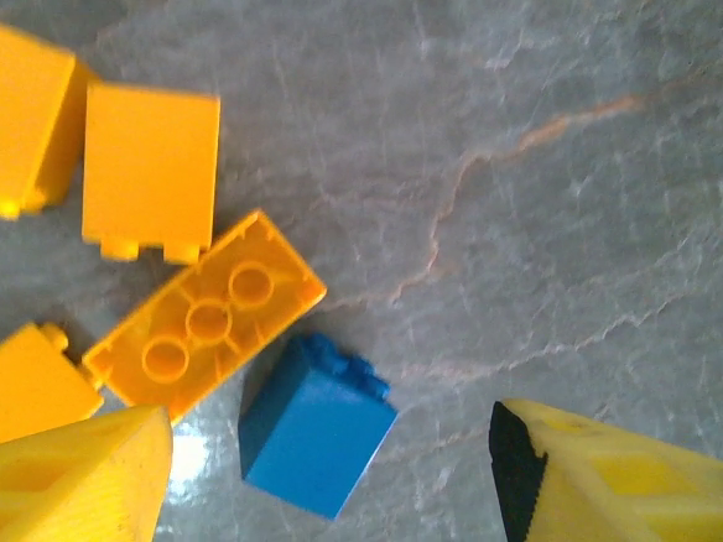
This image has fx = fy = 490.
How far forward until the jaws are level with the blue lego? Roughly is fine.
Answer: ~0.03 metres
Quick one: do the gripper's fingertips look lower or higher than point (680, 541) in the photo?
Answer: Higher
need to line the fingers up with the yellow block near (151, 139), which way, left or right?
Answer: Left
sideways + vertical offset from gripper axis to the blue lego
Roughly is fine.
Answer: Left: 0.00 metres; down: 0.04 metres
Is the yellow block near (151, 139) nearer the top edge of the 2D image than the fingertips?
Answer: Yes
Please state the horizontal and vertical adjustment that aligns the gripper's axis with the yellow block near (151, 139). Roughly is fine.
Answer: Left: 0.04 metres; up: 0.04 metres
